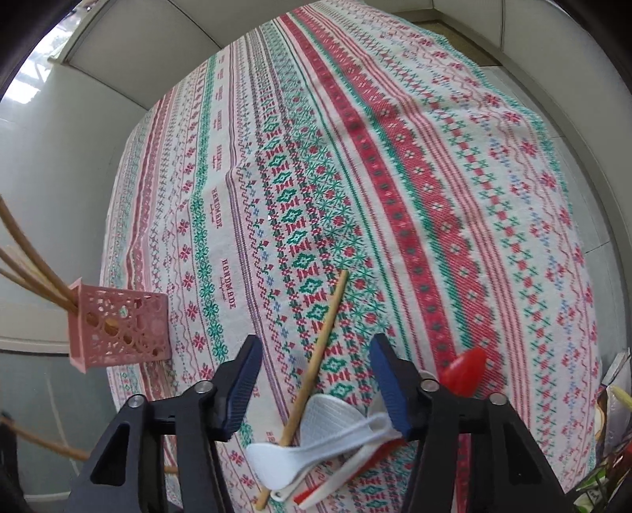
Check whether the distance from the camera to the spot at column 320, row 338 exceeds 8 cm. (Y/N) Y
Check whether the distance from the camera to the spot at column 283, row 331 exceeds 30 cm. (Y/N) N
Check whether the distance from the camera to the spot at column 336, row 465 exceeds 30 cm. (Y/N) N
